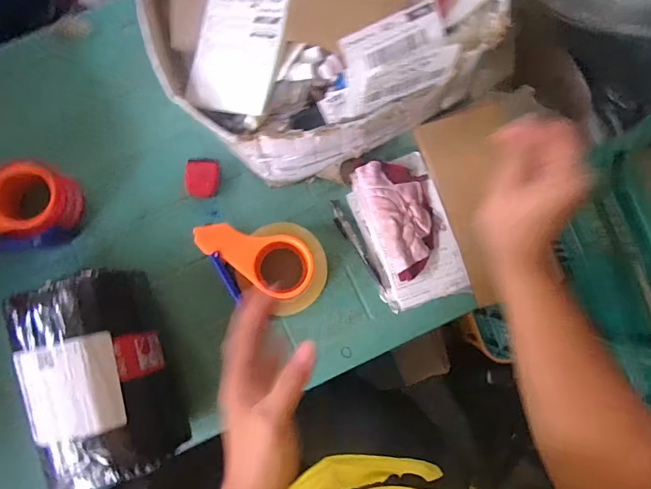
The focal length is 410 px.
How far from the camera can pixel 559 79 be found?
0.704 metres

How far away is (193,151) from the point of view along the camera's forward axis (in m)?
0.587

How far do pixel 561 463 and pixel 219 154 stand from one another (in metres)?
0.518

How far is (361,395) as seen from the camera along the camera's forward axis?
3.454 ft

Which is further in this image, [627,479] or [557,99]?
[557,99]

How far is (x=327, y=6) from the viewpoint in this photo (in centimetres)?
44.6

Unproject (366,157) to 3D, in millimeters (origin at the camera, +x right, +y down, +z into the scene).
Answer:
(58, -121, 579)

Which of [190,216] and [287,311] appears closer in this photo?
[287,311]

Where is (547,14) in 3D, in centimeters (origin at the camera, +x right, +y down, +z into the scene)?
(36.1, -37.4, 67.4)

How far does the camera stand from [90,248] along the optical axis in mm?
565

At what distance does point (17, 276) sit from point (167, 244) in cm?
18.7

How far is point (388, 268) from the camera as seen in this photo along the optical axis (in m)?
0.565

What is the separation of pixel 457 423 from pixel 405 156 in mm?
1004

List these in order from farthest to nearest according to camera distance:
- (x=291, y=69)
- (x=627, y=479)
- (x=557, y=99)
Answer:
(x=557, y=99), (x=291, y=69), (x=627, y=479)

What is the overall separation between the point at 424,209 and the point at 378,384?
0.622 meters

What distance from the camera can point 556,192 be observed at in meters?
0.308

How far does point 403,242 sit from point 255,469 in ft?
1.114

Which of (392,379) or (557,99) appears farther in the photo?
(392,379)

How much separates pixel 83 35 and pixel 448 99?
1.684 feet

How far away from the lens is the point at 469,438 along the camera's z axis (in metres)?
1.252

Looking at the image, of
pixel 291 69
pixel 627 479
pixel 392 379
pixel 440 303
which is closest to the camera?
pixel 627 479

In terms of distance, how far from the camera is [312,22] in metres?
0.442

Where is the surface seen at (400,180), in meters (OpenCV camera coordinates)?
(0.101, -0.086, 0.561)
